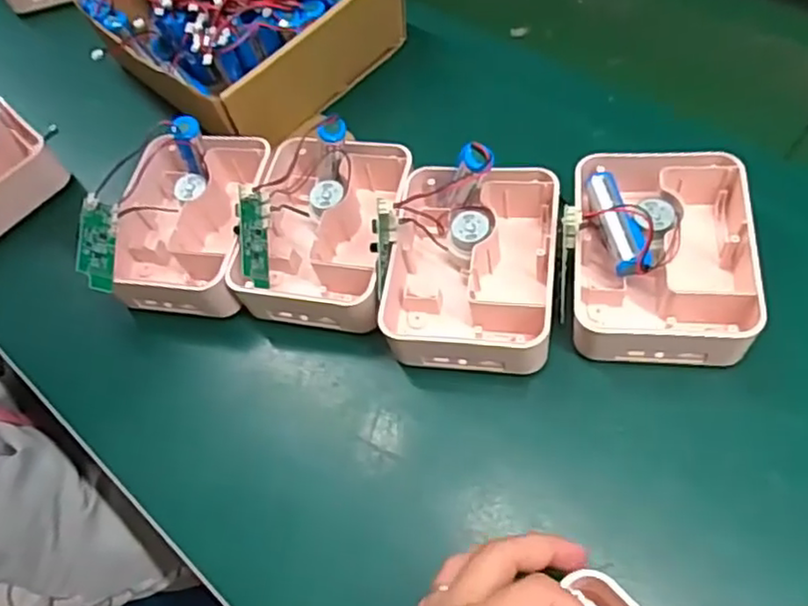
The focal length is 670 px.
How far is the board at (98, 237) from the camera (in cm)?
44.2
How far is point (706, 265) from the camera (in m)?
0.39
